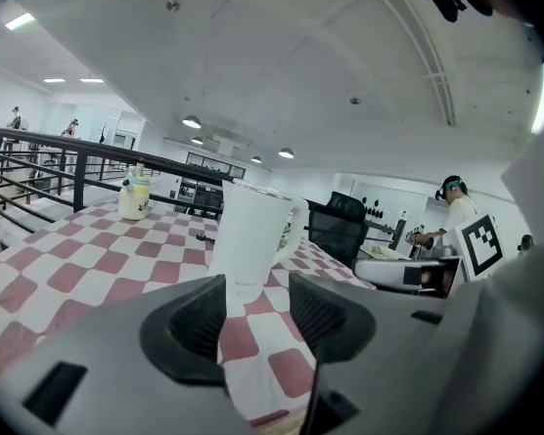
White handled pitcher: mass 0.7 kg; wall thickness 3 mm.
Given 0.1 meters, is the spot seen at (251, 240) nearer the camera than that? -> no
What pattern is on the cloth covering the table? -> red and white checks
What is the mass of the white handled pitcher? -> 0.7 kg
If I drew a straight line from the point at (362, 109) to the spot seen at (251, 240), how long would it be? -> 4.22 meters
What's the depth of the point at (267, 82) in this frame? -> 2.66 meters
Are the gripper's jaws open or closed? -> open
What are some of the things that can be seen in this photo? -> white pitcher, tablecloth, railing, office chair, ceiling lights, people
